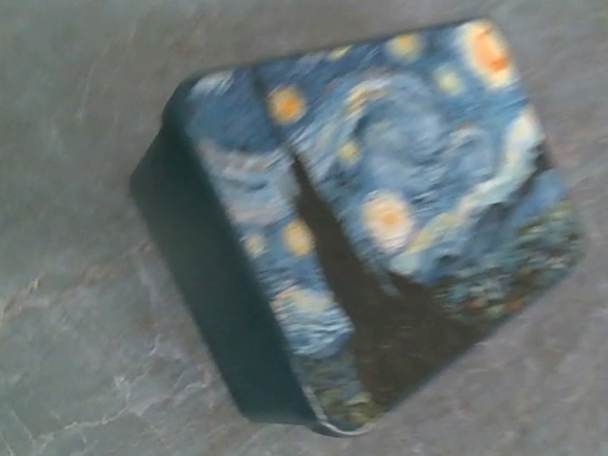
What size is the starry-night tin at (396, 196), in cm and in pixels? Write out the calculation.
Real span ~ 18.4 cm
Opposite edges: (185, 299), (540, 126)
Apparent span = sqrt((540 - 185)**2 + (299 - 126)**2) = 395 px
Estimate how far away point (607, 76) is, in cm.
46.3
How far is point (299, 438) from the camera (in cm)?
25.4
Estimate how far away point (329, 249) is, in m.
0.19
